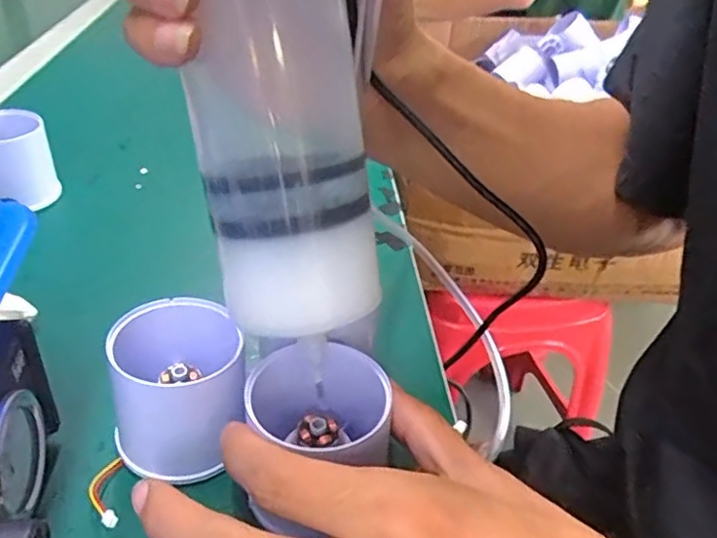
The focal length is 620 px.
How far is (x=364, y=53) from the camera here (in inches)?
7.64

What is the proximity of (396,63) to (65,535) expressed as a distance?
0.679 ft

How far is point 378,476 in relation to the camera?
17.5 cm

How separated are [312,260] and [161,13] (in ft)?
0.26

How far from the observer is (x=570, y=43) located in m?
0.88

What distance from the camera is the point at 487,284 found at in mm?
786

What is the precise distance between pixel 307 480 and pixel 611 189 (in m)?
0.23

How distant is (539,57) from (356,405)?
29.76 inches

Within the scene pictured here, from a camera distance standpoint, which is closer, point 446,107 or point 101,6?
point 446,107

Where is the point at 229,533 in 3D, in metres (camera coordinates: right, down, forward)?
(-0.035, 0.072, 0.166)

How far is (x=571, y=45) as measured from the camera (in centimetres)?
87.0

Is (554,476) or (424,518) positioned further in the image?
(554,476)

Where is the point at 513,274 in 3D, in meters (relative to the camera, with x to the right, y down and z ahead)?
(0.191, 0.007, 0.781)

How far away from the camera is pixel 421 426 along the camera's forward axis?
0.22m

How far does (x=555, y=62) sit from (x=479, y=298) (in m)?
0.34

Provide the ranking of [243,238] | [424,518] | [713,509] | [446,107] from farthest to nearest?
[713,509]
[446,107]
[243,238]
[424,518]

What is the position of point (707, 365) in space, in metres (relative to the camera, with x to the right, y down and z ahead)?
(0.150, 0.042, 0.278)

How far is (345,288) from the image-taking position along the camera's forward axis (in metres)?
0.20

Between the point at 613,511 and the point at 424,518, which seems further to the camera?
the point at 613,511

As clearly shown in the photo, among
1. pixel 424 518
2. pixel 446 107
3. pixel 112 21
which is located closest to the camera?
pixel 424 518

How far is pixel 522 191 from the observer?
0.29m

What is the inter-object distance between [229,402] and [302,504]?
0.06 meters

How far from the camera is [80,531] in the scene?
0.720 ft
